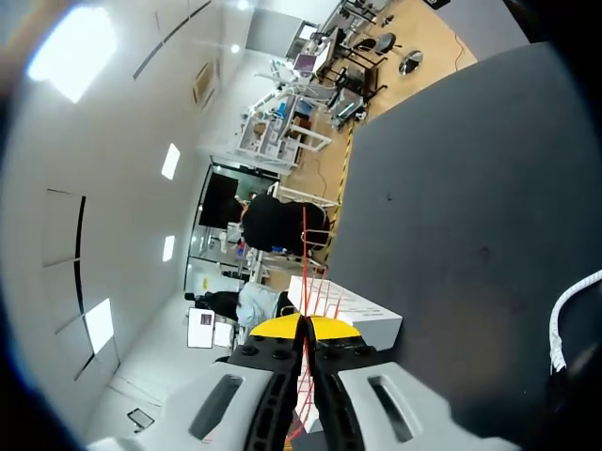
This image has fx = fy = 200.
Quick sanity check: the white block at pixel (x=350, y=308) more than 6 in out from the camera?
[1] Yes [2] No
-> 1
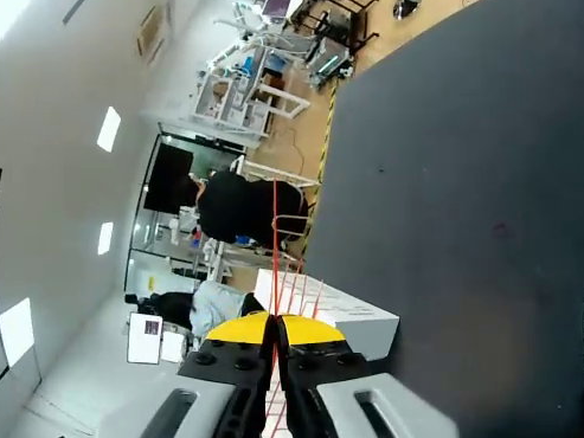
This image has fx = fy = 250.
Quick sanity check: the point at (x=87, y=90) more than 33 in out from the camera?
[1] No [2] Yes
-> 2
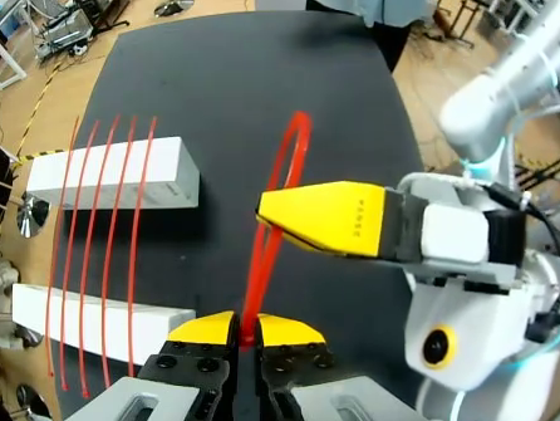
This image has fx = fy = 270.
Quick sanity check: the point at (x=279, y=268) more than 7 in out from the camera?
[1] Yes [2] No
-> 1
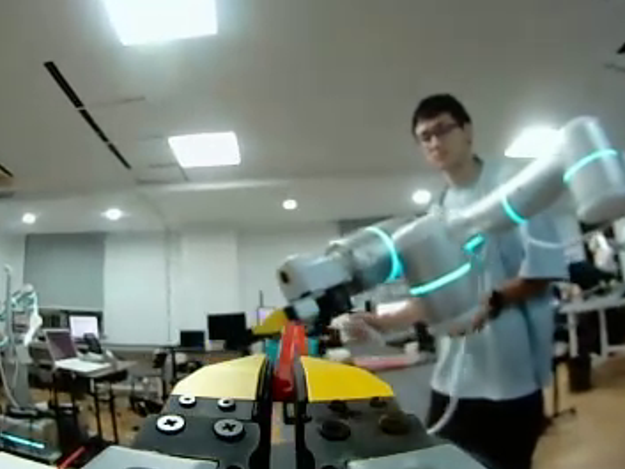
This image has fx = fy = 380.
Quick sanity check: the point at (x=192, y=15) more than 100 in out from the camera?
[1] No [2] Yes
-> 1
